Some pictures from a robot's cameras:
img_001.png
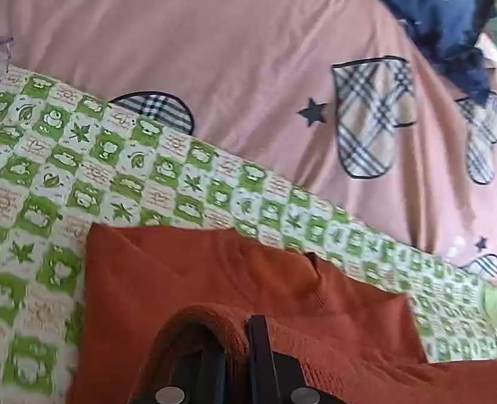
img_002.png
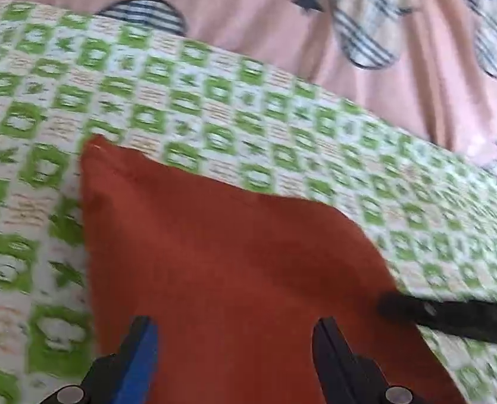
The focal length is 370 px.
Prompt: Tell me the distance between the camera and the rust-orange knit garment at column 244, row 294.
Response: Approximately 22.7 cm.

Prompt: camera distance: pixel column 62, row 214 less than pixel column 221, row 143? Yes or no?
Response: Yes.

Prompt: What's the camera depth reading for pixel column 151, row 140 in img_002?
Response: Approximately 35.1 cm.

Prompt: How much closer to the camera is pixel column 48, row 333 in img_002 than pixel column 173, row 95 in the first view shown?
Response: 31.4 cm.

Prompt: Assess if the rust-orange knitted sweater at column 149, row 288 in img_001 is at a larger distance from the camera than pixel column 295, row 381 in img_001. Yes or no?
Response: Yes.

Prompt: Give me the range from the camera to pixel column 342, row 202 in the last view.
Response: Approximately 43.5 cm.

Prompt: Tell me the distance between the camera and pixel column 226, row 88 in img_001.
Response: Approximately 49.6 cm.

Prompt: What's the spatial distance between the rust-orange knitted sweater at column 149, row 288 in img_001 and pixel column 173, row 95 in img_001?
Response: Approximately 29.6 cm.

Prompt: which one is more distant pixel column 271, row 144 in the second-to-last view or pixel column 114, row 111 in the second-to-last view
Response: Pixel column 271, row 144 in the second-to-last view.

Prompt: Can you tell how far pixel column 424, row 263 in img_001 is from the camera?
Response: Approximately 67.7 cm.

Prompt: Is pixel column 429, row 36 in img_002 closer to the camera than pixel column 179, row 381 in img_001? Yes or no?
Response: No.

